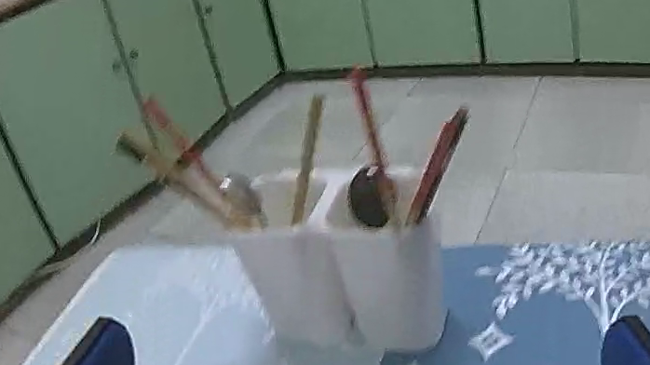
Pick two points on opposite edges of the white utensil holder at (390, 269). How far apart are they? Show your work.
True size ≈ 7.1 cm
Edge pixels: (341, 275), (439, 240)
Apparent size = √((439 − 341)² + (275 − 240)²) = 104 px
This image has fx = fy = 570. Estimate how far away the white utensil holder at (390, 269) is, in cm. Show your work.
Depth = focal length × true size / apparent size = 570 × 7.1 / 104 = 38.9 cm
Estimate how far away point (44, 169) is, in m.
1.479
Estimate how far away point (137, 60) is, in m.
1.763
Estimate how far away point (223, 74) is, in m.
2.182
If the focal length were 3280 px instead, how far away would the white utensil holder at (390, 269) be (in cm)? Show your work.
Depth = focal length × true size / apparent size = 3280 × 7.1 / 104 = 223.9 cm
